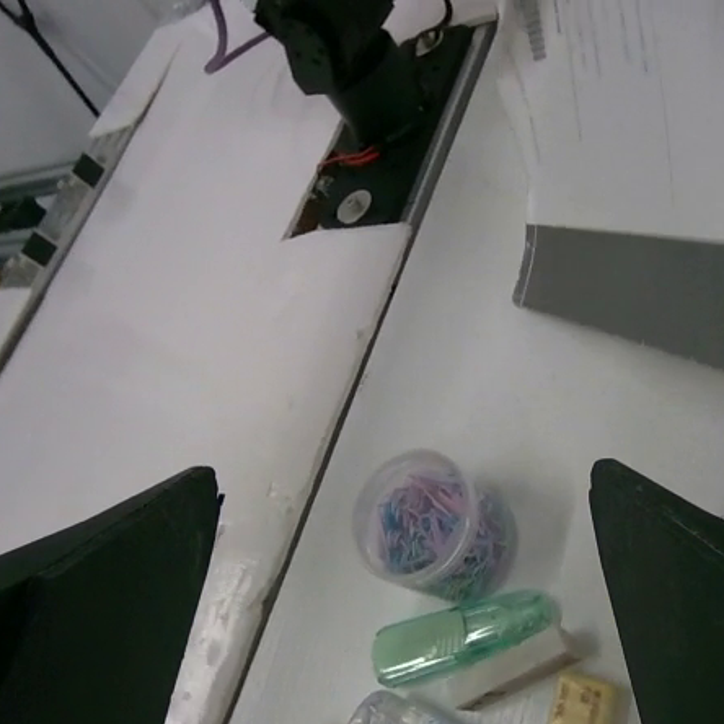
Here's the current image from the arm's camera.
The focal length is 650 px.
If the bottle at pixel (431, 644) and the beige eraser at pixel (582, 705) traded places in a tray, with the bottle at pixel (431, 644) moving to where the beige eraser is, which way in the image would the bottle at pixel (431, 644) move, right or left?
right
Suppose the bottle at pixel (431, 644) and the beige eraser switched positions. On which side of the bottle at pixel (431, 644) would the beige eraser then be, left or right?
left
